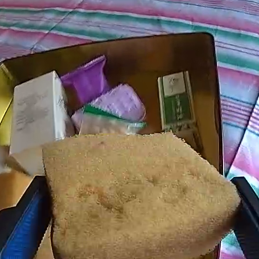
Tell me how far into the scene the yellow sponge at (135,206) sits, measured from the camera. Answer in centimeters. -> ~9.0 centimeters
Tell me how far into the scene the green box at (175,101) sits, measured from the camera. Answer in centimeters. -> ~26.4 centimeters
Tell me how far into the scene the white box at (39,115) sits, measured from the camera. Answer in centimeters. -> ~27.0 centimeters
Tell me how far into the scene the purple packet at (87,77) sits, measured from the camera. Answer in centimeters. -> ~31.4 centimeters
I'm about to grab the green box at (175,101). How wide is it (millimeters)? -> ~29 millimeters
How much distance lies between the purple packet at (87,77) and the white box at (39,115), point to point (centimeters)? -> ~7.0 centimeters
